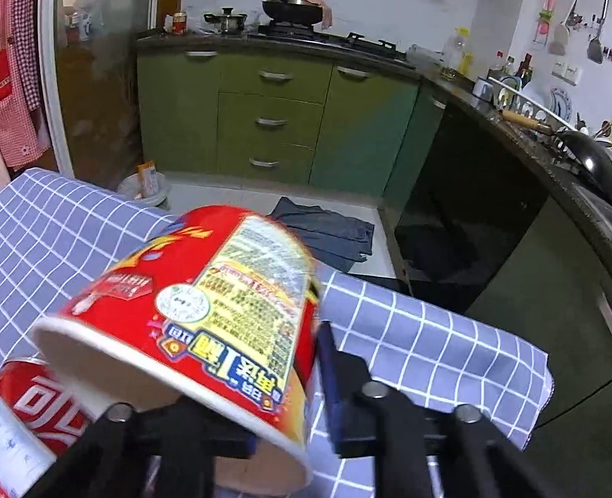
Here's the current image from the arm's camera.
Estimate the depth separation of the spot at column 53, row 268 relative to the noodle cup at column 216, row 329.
Measured from the camera, the spot at column 53, row 268 sits behind the noodle cup at column 216, row 329 by 12.5 cm.
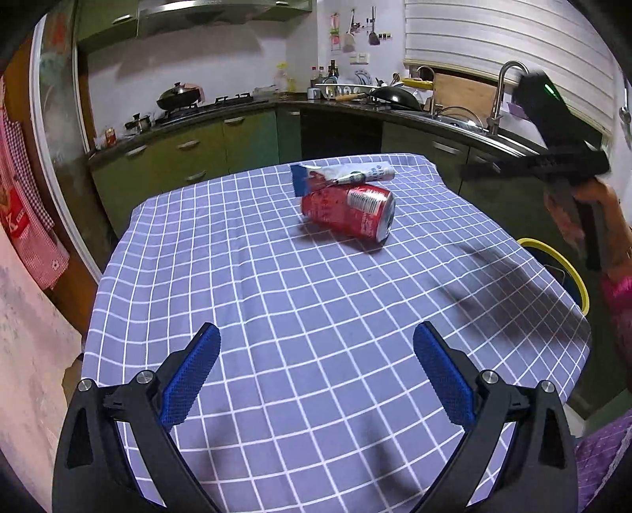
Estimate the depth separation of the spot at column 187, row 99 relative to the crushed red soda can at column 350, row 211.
Measured from the camera, the spot at column 187, row 99 sits behind the crushed red soda can at column 350, row 211 by 87.6 cm.
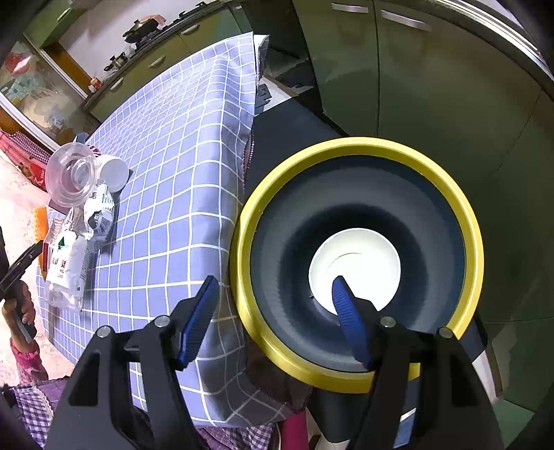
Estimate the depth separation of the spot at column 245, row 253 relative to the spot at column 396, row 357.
Measured from the camera, the spot at column 245, row 253 sits behind the spot at column 396, row 357 by 13.9 cm.
